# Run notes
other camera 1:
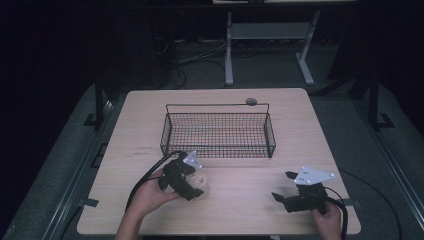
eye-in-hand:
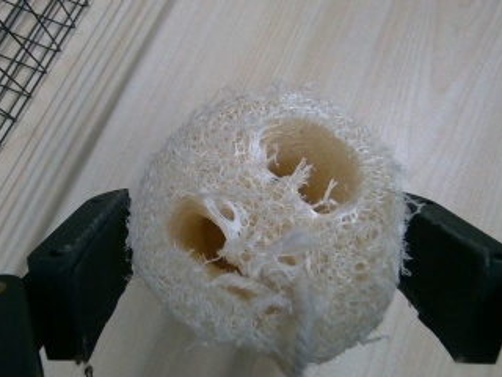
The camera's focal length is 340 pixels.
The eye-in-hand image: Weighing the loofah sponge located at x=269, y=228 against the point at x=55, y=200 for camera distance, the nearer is the loofah sponge located at x=269, y=228.
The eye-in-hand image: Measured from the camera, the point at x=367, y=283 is 2.7 inches away.
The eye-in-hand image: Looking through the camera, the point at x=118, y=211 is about 3.3 inches away.
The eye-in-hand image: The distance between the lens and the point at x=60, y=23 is 6.3 inches.
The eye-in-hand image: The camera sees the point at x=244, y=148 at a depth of 3.1 inches.
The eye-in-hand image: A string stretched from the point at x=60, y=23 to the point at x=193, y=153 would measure 5.4 inches.
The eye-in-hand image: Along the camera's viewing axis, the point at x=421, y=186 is 6.4 inches out.
